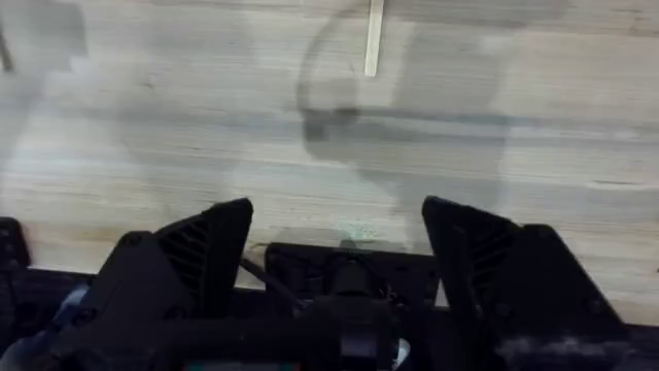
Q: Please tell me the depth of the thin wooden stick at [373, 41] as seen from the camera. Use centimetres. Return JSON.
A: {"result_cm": 34.5}
